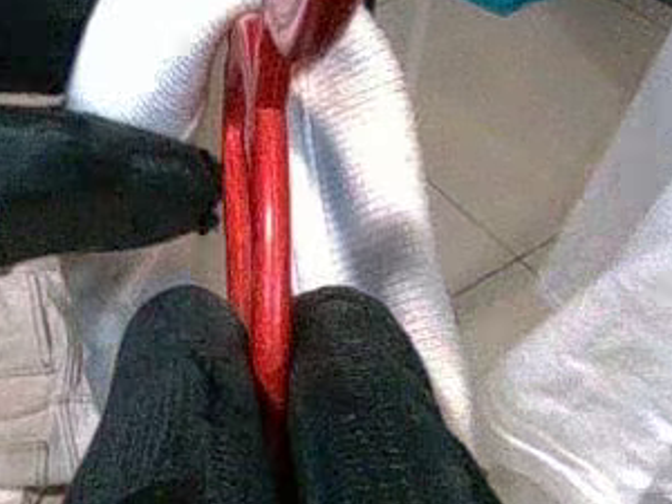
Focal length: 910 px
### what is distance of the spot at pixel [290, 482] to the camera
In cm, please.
7.2

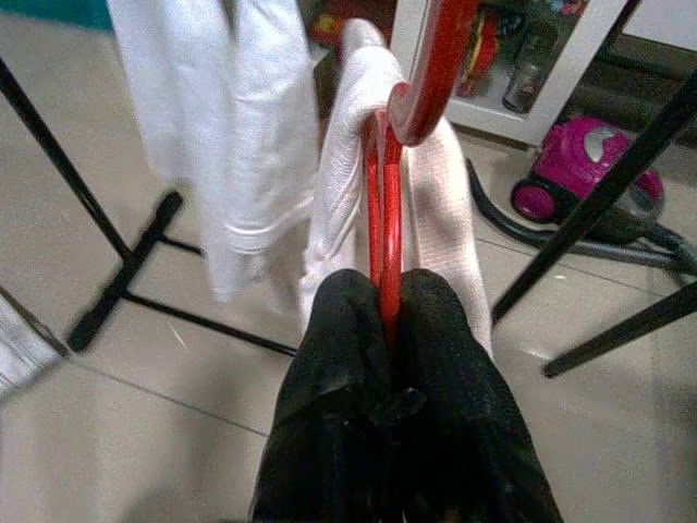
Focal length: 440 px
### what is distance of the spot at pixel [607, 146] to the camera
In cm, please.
88.3

